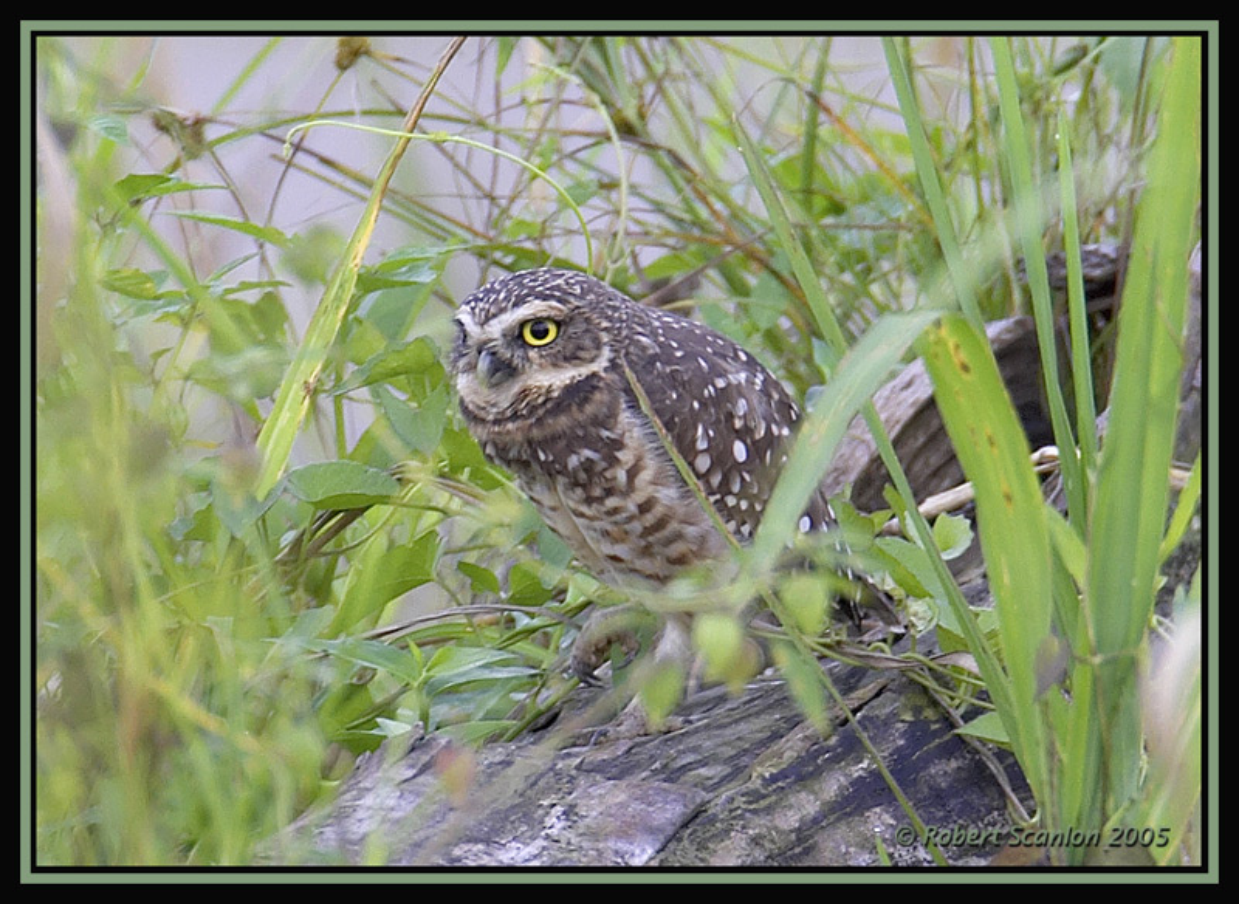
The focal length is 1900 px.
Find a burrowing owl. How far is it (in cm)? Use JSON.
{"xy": [604, 431], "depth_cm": 71.8}
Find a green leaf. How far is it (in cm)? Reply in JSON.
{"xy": [1002, 520], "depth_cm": 52.0}
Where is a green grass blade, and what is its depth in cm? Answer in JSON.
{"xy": [1142, 421], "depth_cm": 52.2}
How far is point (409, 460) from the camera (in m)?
0.670
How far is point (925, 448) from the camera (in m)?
0.822
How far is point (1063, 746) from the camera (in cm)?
55.1
